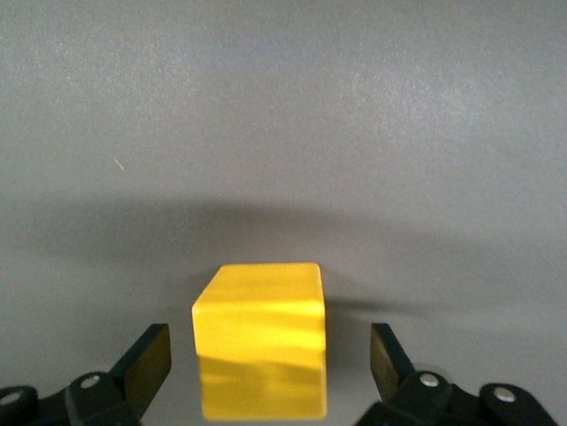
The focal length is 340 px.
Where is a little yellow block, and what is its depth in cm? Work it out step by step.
Location: (259, 315)
Edge pixels: (195, 343), (325, 340)
Span in pixels = √((325 - 195)² + (343 - 340)²) = 130 px
Actual span ≈ 4.4 cm
Distance from the camera = focal length · actual span / span in pixels = 340 · 4.4 / 130 = 11.5 cm
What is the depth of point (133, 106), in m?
0.162
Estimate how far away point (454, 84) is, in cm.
15.7
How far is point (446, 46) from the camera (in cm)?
15.5
